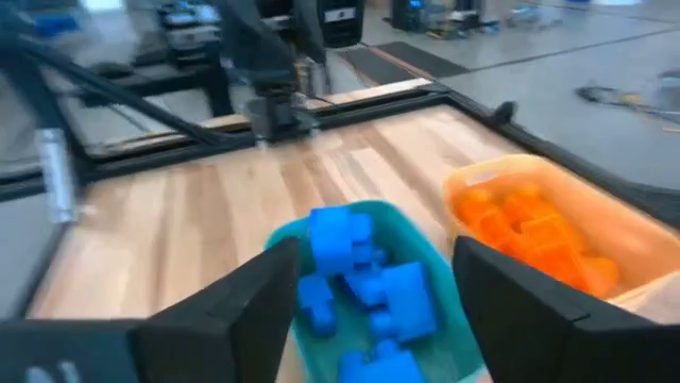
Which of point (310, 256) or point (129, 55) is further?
point (129, 55)

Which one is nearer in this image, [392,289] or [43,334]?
[43,334]

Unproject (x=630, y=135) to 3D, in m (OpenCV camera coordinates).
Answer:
(1.872, -0.379, 2.213)

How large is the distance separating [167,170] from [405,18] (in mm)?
4871

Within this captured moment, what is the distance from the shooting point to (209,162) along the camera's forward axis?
0.64 metres

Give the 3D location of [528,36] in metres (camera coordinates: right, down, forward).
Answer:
(2.303, -1.964, 4.243)

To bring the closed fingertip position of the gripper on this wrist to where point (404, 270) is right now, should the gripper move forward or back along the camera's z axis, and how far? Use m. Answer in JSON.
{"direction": "forward", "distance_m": 0.220}

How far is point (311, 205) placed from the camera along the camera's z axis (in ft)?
1.68

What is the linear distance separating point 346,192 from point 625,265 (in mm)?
351

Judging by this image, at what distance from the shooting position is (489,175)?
42.9cm

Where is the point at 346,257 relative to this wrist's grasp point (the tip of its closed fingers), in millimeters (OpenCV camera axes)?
(-9, 41, 209)

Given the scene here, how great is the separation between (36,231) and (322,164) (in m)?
0.45

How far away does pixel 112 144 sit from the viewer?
0.69 m

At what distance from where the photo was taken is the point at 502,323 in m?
0.08

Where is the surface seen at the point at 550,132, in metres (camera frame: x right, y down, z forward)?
(1.408, -0.417, 2.317)

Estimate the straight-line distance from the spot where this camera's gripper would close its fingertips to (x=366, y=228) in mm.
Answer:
222

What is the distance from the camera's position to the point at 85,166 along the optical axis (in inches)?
23.40

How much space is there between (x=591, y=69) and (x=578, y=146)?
1.58m

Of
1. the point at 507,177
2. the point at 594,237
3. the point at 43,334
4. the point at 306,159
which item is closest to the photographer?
the point at 43,334

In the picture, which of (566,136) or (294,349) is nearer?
(294,349)

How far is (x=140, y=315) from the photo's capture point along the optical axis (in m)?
0.37

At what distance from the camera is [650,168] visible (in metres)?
1.91

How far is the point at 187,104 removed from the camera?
3.283 ft

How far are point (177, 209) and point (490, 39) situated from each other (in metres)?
4.71

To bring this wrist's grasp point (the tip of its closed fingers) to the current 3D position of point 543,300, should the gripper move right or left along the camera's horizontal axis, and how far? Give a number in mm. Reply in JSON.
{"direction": "right", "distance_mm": 27}

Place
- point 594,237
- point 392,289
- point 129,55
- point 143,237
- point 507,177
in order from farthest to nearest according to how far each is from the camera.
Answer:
point 129,55
point 143,237
point 507,177
point 594,237
point 392,289

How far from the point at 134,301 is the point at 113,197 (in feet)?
0.85
